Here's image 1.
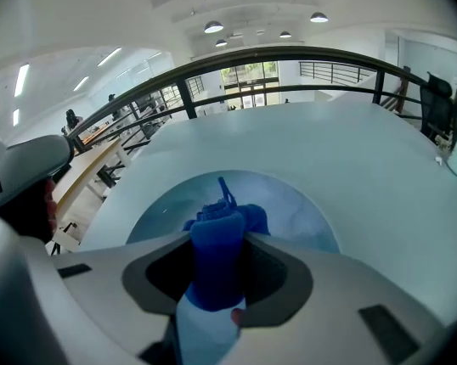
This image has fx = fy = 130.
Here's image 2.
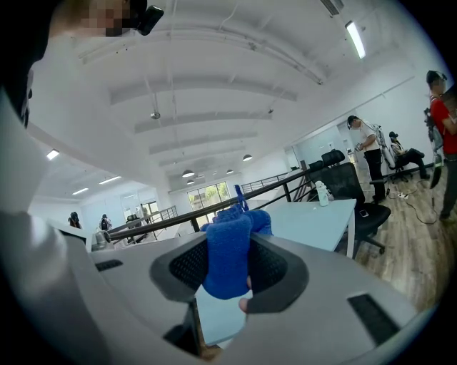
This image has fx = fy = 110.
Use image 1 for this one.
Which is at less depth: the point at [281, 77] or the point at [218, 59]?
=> point at [218, 59]
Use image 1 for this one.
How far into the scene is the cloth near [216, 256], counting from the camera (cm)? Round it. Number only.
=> 9
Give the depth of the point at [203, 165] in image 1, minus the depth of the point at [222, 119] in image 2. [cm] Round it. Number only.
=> -327
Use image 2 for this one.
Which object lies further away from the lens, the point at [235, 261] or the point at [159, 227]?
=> point at [159, 227]
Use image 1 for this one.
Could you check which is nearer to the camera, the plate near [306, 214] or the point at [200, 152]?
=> plate near [306, 214]
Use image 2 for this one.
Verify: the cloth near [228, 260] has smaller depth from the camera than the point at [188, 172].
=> yes
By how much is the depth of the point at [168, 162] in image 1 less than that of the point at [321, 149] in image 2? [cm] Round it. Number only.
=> 358
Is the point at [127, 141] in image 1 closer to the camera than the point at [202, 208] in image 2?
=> no
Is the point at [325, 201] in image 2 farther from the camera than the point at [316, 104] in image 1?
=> yes
